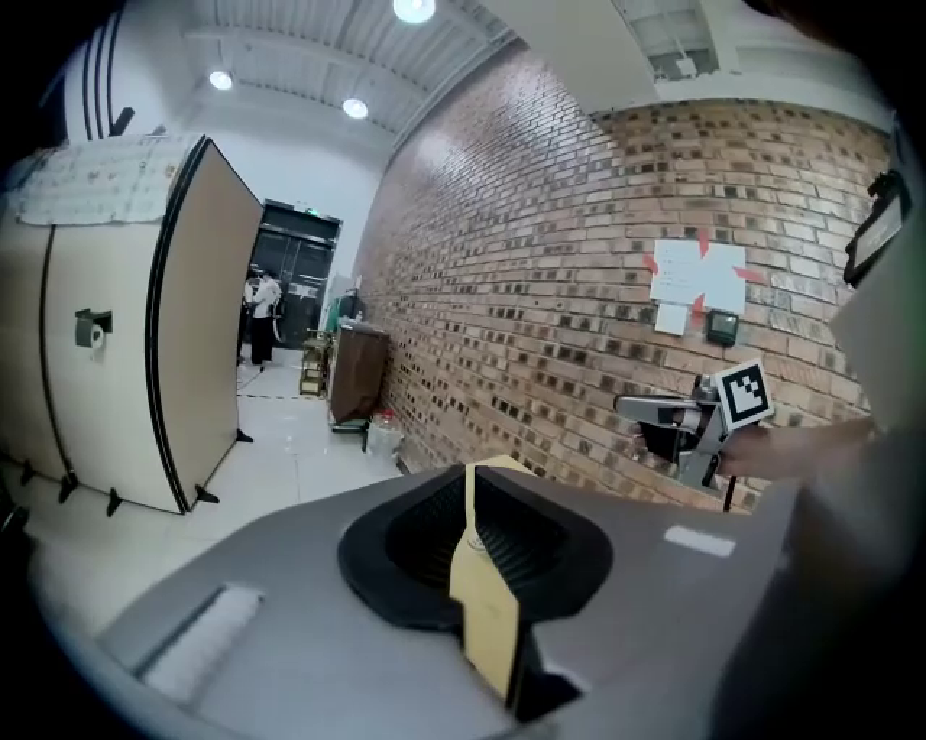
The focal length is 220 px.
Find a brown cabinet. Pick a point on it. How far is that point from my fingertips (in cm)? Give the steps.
Where the fingertips would meet: pixel (480, 461), depth: about 11.0 cm
Brown cabinet: pixel (356, 377), depth: about 177.2 cm
Forward = object depth - fingertip depth = 177.2 - 11.0 = 166.2 cm
Right of the fingertips: about -94.5 cm
Down from the fingertips: about 9.1 cm
Straight-line distance = sqrt(forward^2 + right^2 + down^2) = sqrt(166.2^2 + (-94.5)^2 + 9.1^2) = 191.4 cm
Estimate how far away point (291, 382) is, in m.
2.72
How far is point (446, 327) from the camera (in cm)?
139.7
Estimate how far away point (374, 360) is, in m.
1.85
